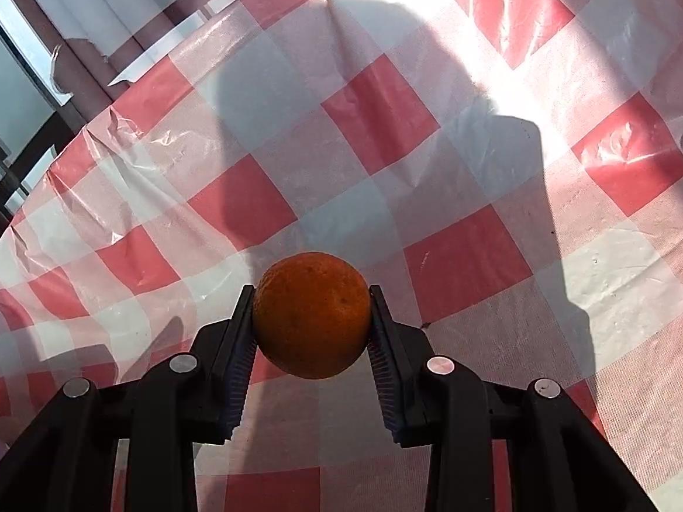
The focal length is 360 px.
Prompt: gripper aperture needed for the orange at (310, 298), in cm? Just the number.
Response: 3.6

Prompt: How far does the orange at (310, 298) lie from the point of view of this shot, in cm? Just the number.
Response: 10.2

